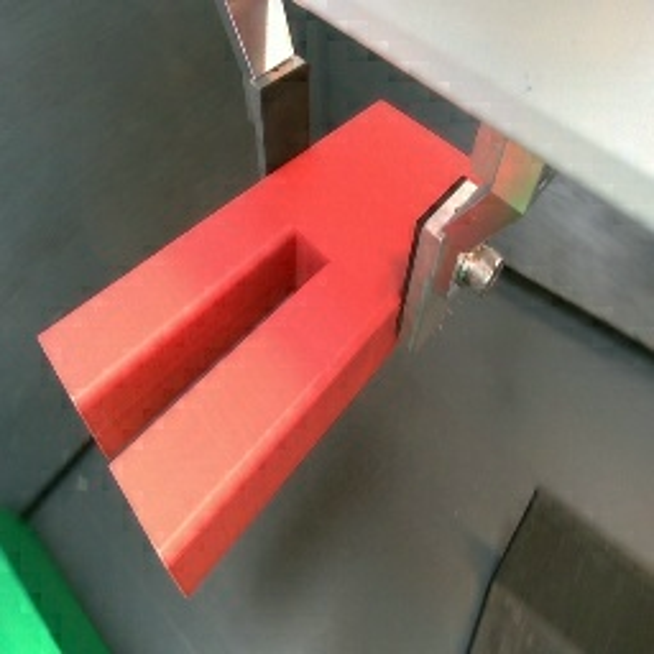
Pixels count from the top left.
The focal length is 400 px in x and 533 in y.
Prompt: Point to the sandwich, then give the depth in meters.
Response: The camera can't see the sandwich from here.

Prompt: Find a red block. Give the pixel, then the depth in meters.
Response: (243, 358), 0.12 m

